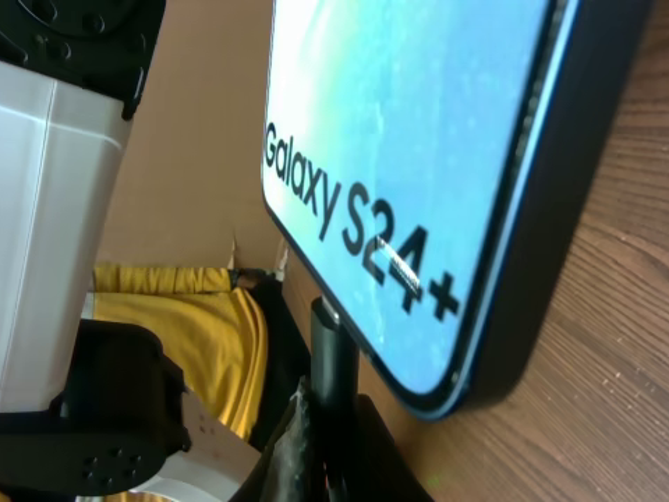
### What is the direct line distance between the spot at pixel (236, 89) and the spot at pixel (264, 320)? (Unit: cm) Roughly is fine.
Looks like 44 centimeters.

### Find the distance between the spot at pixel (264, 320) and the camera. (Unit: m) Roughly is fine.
Estimated at 0.93 meters.

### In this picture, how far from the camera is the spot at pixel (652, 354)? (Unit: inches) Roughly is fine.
11 inches or so.

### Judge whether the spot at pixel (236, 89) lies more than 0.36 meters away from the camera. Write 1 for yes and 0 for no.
1

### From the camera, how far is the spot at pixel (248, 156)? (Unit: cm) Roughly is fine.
86 centimeters.

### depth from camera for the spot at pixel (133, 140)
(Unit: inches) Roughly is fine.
Looks like 31 inches.

